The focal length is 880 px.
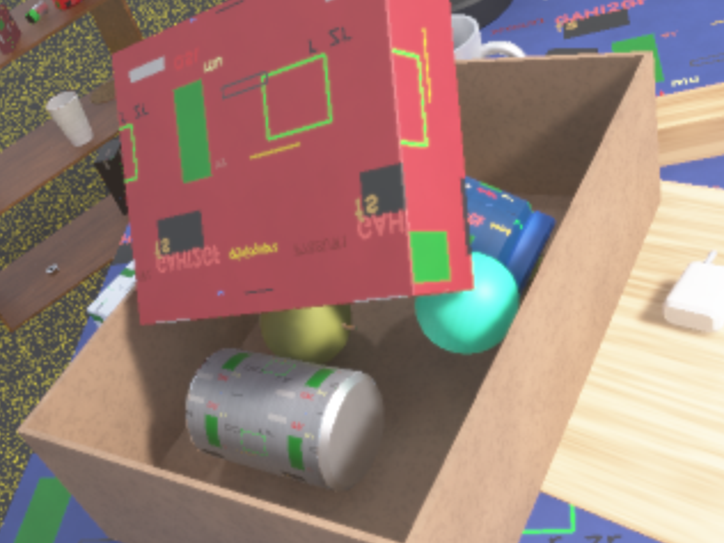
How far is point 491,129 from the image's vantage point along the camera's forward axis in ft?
2.265

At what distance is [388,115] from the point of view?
17.10 inches

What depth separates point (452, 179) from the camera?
1.526 ft

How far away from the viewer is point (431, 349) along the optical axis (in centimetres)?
62.2

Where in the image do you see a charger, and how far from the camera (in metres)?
[704, 294], 0.571 metres

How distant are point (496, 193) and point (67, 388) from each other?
287 mm

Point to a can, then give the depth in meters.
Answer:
(287,418), 0.516 meters

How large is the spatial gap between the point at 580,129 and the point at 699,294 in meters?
0.152

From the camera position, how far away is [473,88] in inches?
26.44

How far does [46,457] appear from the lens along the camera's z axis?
50.8cm

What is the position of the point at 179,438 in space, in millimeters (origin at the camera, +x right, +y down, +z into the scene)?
(-132, 121, 622)

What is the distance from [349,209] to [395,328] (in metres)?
0.213

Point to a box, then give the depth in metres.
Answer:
(298, 143), 0.468 metres

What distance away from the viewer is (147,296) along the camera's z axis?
54.7 centimetres

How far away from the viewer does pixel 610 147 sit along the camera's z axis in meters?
0.549

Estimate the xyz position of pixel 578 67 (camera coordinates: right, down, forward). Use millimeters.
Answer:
(141, -133, 625)

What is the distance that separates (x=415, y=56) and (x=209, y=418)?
249 mm
